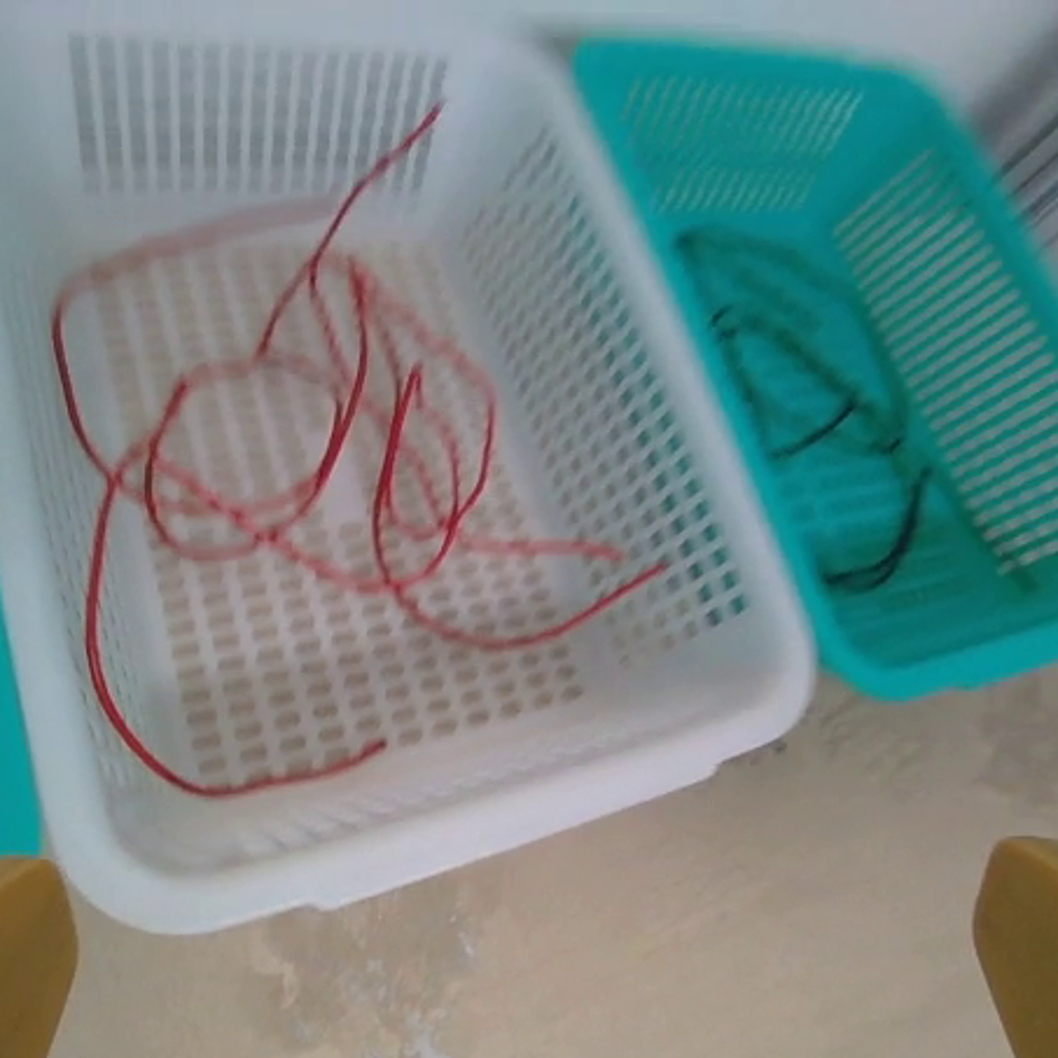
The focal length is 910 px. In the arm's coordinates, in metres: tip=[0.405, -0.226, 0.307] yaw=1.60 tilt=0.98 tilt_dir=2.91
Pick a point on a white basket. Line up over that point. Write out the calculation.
White basket: pixel (92, 127)
Where the gripper would land: (239, 983)
Offset right in the picture ≈ -0.113 m
Offset up in the picture ≈ 0.324 m
Picture right, in the arm's axes = (cos(yaw), sin(yaw)) = (cos(1.60), sin(1.60)) = (-0.029, 1.000)
Picture up, in the arm's axes = (-sin(yaw), cos(yaw)) = (-1.000, -0.029)
Move = offset right * picture right + offset up * picture up = -0.113 * (-0.029, 1.000) + 0.324 * (-1.000, -0.029) = (-0.321, -0.122) m
Goal = tip + move = (0.405, -0.226) + (-0.321, -0.122) = (0.084, -0.348) m
Distance to move = sqrt((-0.321)^2 + (-0.122)^2) = 0.343 m
Lined up before the move (within 0.02 m)? 0.343 >= 0.02, so no
